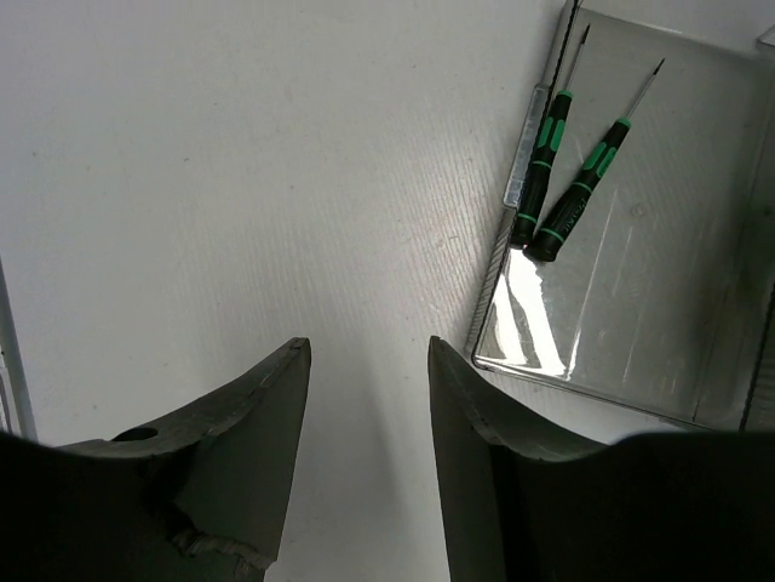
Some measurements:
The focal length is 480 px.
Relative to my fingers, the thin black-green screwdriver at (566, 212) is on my right.
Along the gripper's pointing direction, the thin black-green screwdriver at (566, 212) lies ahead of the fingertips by 13.4 cm.
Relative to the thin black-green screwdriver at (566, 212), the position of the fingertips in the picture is lower.
